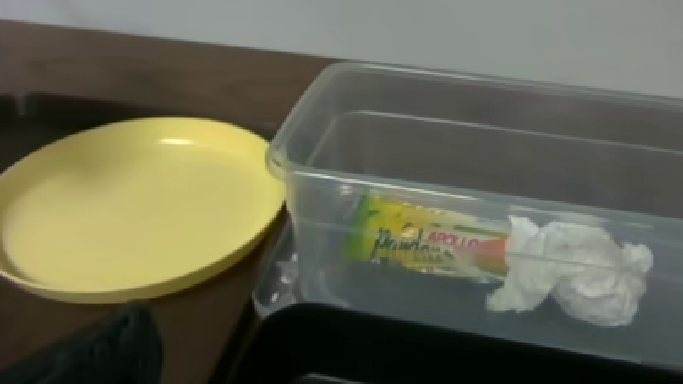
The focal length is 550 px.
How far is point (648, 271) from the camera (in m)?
0.257
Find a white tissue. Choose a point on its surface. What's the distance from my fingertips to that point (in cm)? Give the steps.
Where the fingertips would meet: at (418, 348), depth ~ 9.5 cm
White tissue: at (568, 261), depth ~ 25.8 cm
Forward = object depth - fingertip depth = 25.8 - 9.5 = 16.3 cm
Right of the fingertips ~ 7.0 cm
Down from the fingertips ~ 1.9 cm
Total distance = sqrt(forward**2 + right**2 + down**2) = sqrt(16.3**2 + 7.0**2 + 1.9**2) = 17.8 cm
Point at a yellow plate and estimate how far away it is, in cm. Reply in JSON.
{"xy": [137, 205], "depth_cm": 36.7}
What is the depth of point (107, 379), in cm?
8.3
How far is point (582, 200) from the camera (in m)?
0.379
